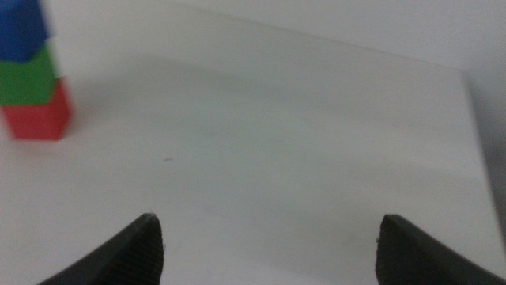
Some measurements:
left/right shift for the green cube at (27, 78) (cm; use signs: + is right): -22
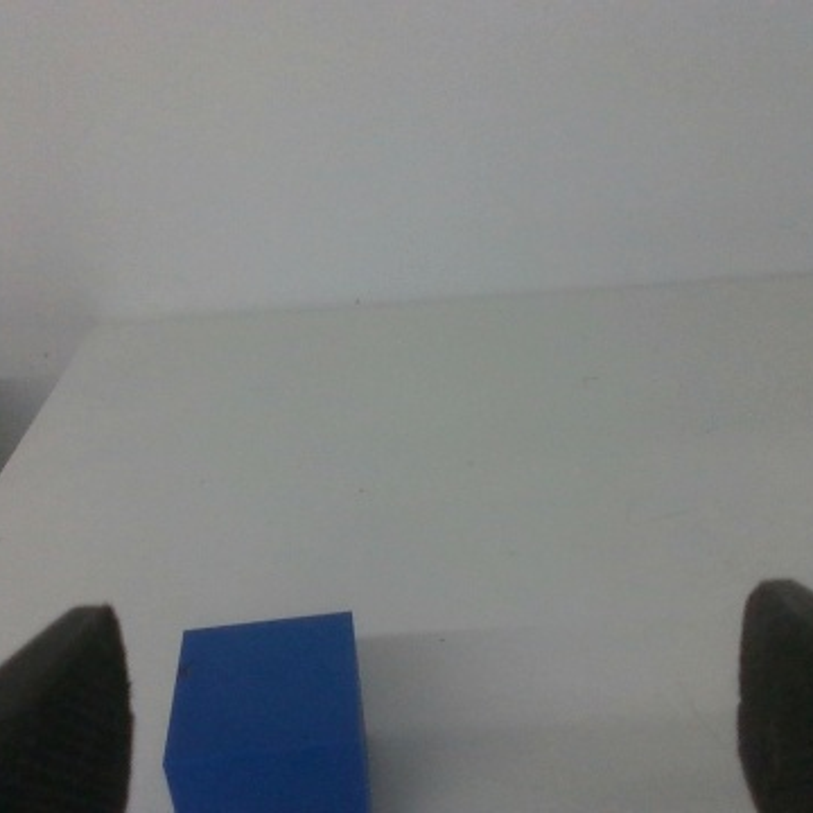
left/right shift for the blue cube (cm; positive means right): -4
